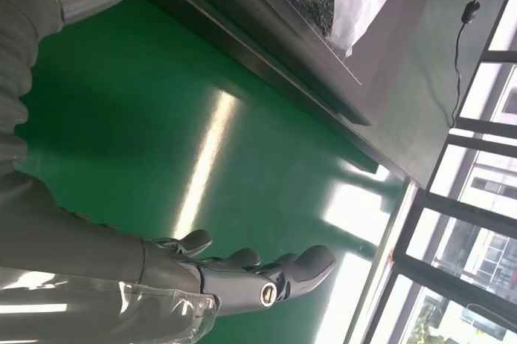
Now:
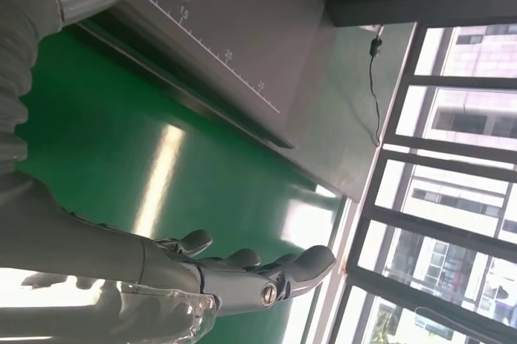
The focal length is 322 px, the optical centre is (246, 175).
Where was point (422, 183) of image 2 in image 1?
[483, 172]
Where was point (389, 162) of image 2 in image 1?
[449, 147]
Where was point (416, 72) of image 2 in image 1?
[491, 47]
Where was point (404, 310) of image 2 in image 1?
[450, 304]
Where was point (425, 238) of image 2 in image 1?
[481, 231]
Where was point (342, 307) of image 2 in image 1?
[386, 294]
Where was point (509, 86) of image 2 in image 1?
out of view
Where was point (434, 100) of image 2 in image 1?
[508, 80]
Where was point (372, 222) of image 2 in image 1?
[425, 210]
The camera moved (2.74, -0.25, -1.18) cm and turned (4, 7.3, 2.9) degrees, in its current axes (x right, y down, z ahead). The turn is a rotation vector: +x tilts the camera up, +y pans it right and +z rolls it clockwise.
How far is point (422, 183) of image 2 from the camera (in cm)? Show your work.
Same point in image 1: (483, 172)
Lens distortion: small
Without the rotation = (483, 172) rotated by (-4, -7.3, -2.9) degrees = (425, 184)
Disparity in x = 425 - 422 = 3 px, too small to triangulate
Depth by eye ≈ 224.5 cm
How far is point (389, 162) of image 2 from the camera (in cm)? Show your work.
Same point in image 1: (449, 147)
Lens distortion: small
Without the rotation = (449, 147) rotated by (-4, -7.3, -2.9) degrees = (394, 162)
Disparity in x = 394 - 389 = 5 px, too small to triangulate
Depth by eye ≈ 239.5 cm
